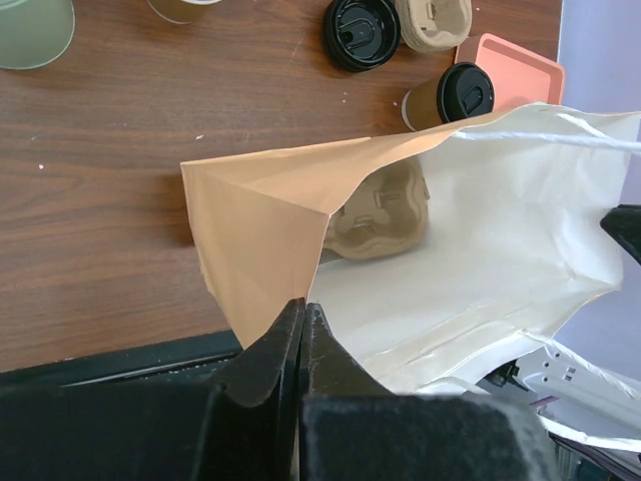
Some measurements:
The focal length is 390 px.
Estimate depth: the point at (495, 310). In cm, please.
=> Depth: 28.7 centimetres.
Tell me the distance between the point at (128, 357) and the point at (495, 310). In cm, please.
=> They're about 37.8 centimetres apart.
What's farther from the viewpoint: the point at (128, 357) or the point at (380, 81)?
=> The point at (380, 81) is more distant.
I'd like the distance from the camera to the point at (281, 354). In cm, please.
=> About 9.2 centimetres.
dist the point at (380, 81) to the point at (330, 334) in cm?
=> They're about 49.7 centimetres apart.
